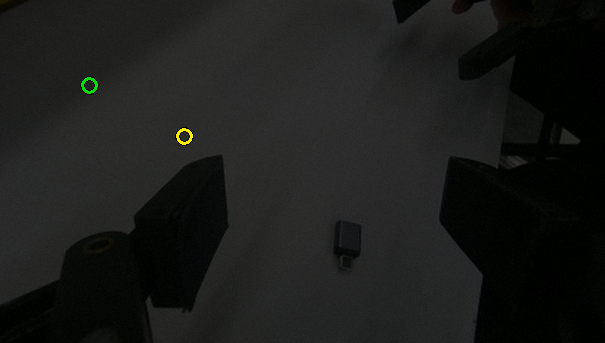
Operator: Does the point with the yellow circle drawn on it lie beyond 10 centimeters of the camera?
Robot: yes
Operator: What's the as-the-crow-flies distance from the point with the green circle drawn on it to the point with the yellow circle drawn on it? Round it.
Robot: 6 centimeters
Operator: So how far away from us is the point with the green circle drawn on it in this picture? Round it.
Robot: 18 centimeters
